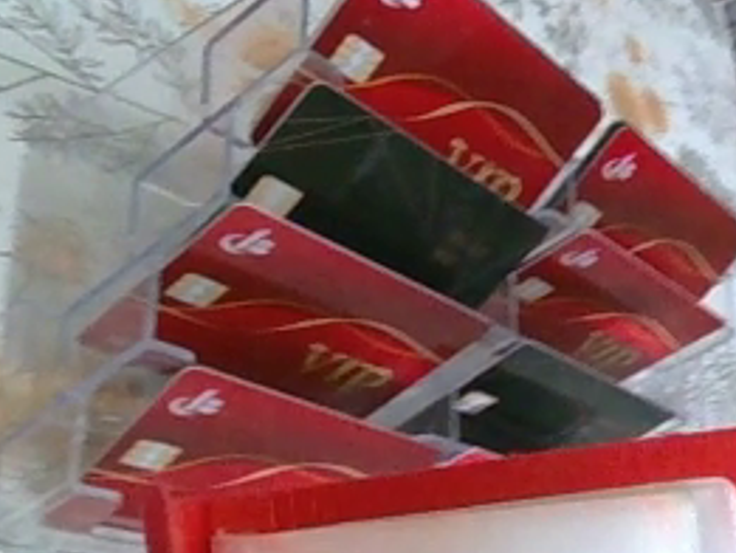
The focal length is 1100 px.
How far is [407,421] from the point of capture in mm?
307

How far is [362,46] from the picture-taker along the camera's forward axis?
244 mm

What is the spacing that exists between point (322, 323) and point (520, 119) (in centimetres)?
7.1

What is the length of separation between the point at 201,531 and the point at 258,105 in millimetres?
103

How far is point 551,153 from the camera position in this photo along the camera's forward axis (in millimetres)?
288

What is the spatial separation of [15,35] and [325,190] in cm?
10.4

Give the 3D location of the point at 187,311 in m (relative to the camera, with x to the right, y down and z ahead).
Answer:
(-0.039, 0.008, 0.248)

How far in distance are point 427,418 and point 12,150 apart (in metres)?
0.125

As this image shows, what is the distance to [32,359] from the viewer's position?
269 mm

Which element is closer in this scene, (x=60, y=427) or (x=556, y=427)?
(x=60, y=427)

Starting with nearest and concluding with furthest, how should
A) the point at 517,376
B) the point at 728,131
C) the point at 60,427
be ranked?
the point at 60,427
the point at 517,376
the point at 728,131

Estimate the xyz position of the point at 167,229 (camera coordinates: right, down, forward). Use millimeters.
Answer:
(-40, -9, 234)

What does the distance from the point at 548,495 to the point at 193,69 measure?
9.11 inches

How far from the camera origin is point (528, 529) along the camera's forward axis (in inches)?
5.61

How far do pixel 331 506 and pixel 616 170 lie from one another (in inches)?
7.06

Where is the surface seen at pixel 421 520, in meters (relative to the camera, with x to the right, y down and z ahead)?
(0.007, 0.033, 0.146)

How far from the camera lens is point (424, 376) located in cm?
29.2

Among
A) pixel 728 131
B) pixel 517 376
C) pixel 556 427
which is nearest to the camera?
pixel 517 376

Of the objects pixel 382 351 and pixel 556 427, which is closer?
pixel 382 351

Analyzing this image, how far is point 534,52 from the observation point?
0.873 ft

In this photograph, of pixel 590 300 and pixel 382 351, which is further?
pixel 590 300

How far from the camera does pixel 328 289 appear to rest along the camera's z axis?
253 millimetres

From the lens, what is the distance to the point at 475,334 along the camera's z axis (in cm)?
28.2
